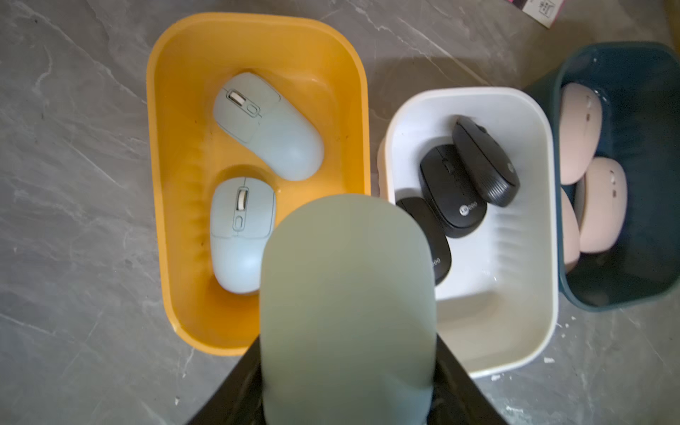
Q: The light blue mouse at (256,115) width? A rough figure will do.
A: 5 cm
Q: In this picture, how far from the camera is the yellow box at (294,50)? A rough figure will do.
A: 21 cm
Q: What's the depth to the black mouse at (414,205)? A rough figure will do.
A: 25 cm
